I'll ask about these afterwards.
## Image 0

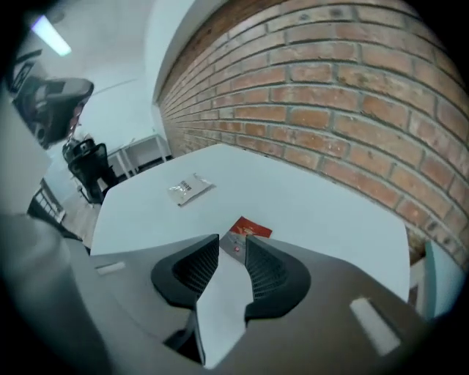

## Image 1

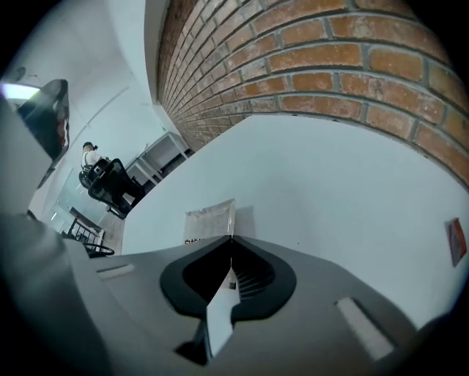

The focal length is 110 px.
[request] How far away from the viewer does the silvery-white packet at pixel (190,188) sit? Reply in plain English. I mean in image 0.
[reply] It's 26.2 cm away.
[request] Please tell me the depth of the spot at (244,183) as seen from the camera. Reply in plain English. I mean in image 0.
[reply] It's 27.6 cm away.
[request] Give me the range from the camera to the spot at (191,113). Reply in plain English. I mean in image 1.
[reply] Somewhere near 87.7 cm.
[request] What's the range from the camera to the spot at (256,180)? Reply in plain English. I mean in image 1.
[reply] That's 16.5 cm.
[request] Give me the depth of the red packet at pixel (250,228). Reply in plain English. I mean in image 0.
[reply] 17.4 cm, roughly.
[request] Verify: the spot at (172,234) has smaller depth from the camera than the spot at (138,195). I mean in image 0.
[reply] yes
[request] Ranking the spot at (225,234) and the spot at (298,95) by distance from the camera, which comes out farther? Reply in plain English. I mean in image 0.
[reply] The spot at (298,95).
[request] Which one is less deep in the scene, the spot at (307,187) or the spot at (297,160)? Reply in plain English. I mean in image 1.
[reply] The spot at (307,187) is nearer.
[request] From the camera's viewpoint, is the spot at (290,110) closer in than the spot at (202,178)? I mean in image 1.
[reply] no
